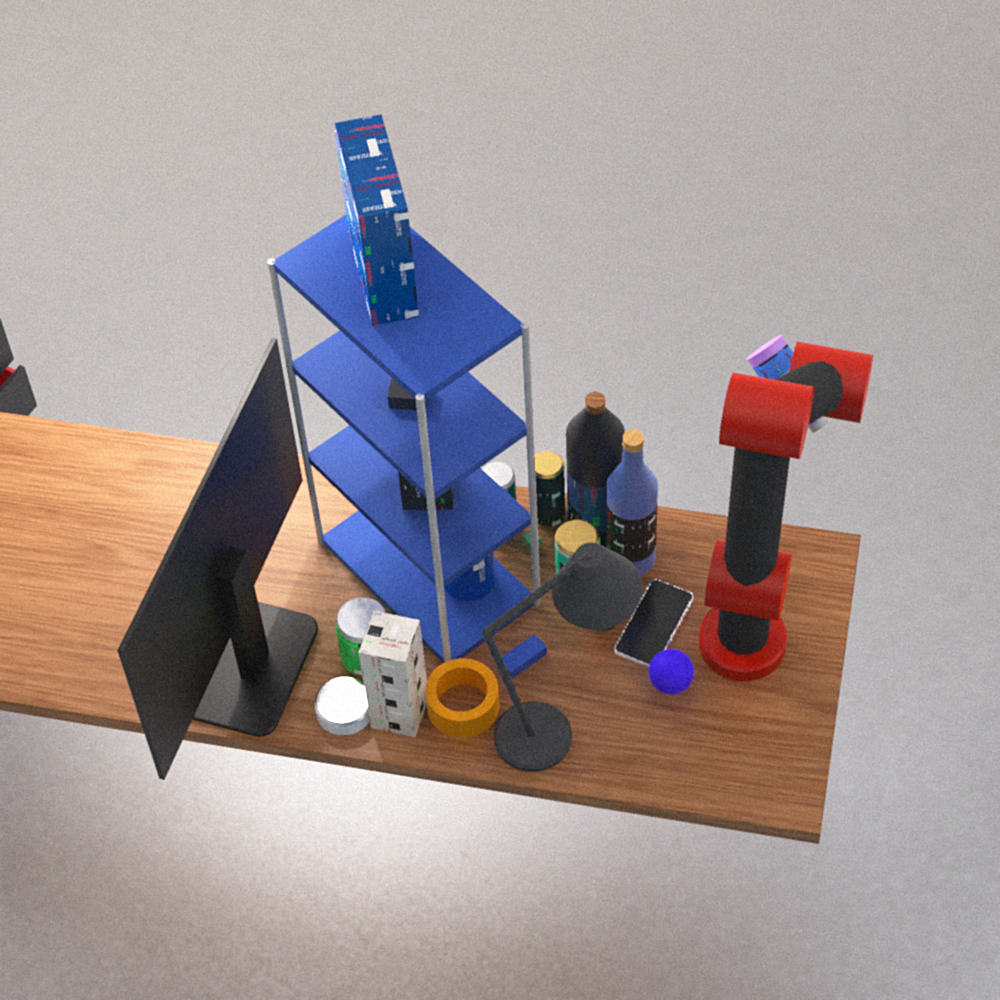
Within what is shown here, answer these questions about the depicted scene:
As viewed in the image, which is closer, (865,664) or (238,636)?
(238,636)

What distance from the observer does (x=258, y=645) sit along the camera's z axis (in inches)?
130.29

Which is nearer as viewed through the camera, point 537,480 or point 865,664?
point 537,480

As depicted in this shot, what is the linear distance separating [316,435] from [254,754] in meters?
0.748

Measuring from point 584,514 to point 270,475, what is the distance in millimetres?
490

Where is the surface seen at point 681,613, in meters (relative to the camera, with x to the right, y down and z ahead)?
(0.275, 0.172, 3.387)

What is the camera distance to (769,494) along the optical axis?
3.024 meters

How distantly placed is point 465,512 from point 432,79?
7.134ft

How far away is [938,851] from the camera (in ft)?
13.014

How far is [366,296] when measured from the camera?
114.06 inches

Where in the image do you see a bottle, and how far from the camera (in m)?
(633, 506), 3.291 m

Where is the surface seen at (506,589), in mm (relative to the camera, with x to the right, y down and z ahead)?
(10, 137, 3417)

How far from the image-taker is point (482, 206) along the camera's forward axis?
493.3cm

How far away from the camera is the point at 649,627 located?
3375mm

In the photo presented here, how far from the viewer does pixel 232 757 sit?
4.134 meters

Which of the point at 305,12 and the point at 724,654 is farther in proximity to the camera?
the point at 305,12

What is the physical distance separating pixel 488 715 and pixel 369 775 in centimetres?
88.5

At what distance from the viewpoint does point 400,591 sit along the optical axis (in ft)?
11.228

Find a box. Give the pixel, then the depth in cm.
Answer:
[377,219], 274.8 cm
